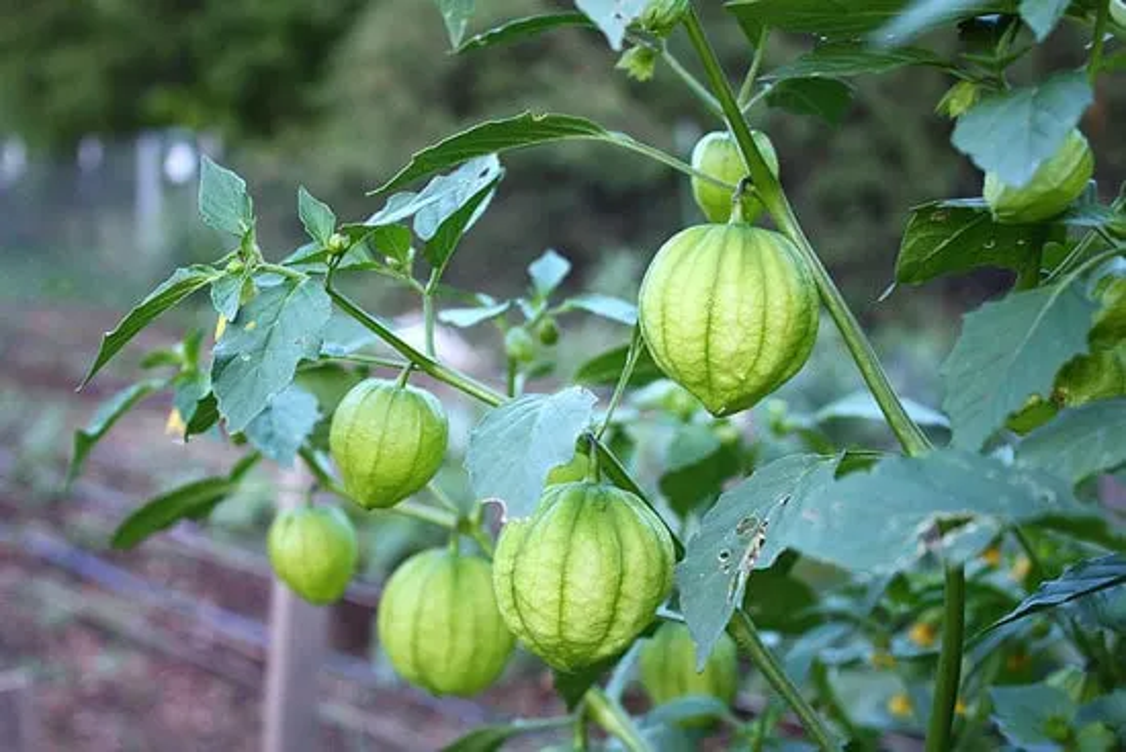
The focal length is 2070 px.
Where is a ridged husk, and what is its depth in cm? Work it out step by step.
Pixel: (729, 314)
Edges: (711, 226), (748, 406)
Span in the image = √((748 − 711)² + (406 − 226)²) = 184 px
Real span ≈ 4.5 cm
Distance = focal length × real span ÷ span in the image = 2070 × 4.5 ÷ 184 = 50.6 cm
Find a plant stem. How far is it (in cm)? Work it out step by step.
Pixel: (807, 251)
Edges: (684, 21), (918, 451)
Span in the image = √((918 − 684)² + (451 − 21)²) = 490 px
Real span ≈ 12.0 cm
Distance = focal length × real span ÷ span in the image = 2070 × 12.0 ÷ 490 = 50.7 cm
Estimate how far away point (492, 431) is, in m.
0.489
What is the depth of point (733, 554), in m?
0.502
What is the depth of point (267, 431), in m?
0.635
